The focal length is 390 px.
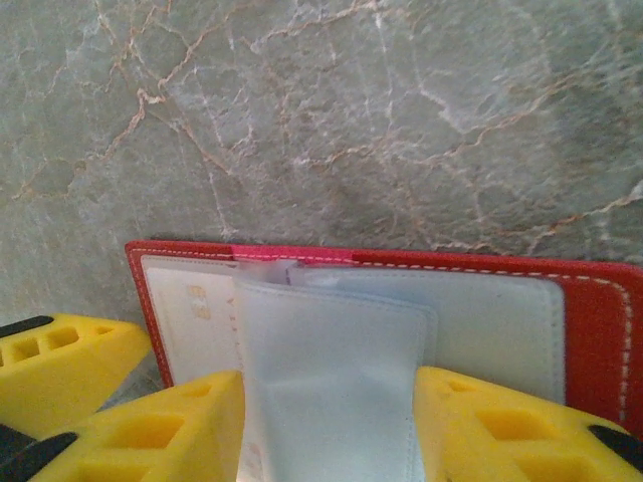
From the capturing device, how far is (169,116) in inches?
4.88

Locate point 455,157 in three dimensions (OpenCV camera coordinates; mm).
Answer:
(26, -16, 79)

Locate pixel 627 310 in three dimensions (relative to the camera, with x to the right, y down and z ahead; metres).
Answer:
(0.052, 0.013, 0.067)

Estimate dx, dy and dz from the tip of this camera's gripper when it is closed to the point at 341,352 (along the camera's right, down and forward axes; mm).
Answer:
(4, -5, 8)

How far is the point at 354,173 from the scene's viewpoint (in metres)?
0.09

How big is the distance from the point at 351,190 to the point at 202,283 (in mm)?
62

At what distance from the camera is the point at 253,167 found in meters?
0.11

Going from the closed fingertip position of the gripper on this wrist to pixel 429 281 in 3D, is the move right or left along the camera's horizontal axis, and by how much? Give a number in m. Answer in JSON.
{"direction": "right", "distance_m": 0.022}

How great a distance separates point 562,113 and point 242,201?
0.08 meters

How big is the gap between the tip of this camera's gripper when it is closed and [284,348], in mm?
21

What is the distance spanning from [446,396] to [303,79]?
76 millimetres

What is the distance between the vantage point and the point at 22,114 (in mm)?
183

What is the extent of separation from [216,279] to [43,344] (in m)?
0.08

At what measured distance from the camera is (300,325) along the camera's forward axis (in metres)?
0.10

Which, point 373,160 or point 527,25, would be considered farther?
point 373,160

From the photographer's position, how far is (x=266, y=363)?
11.7cm

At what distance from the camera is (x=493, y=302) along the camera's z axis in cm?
7.8

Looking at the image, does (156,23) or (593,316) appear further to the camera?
(156,23)

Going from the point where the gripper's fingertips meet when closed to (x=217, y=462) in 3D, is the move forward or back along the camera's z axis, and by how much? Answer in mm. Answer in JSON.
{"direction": "back", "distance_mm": 20}

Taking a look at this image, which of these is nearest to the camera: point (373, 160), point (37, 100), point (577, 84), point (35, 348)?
point (577, 84)

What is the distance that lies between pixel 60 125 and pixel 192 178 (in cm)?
8.5

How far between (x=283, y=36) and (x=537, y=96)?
58 mm

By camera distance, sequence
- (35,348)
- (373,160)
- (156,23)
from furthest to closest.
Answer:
(35,348) → (156,23) → (373,160)

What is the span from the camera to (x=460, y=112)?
0.08 m

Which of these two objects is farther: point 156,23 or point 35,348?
point 35,348

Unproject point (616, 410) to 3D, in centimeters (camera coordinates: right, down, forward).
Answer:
(5.3, 3.2, 7.1)

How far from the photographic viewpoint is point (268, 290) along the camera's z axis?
0.11m
